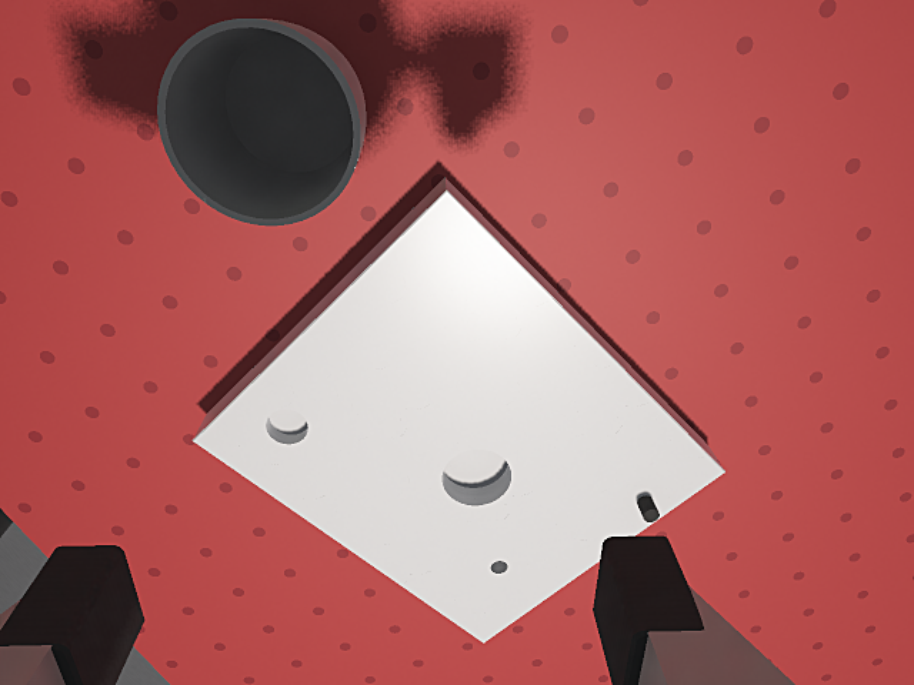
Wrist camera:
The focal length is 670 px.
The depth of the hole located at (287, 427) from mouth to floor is 0.007 meters.
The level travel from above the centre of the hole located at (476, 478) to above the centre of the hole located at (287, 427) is 0.078 meters.
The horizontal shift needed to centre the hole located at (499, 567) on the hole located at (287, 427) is 0.114 meters.
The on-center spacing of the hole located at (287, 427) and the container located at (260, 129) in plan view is 0.116 meters.
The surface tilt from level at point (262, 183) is 85°.
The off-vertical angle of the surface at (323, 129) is 90°.
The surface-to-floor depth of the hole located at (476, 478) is 0.012 meters.
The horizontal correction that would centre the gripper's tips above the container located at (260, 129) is 0.063 meters.
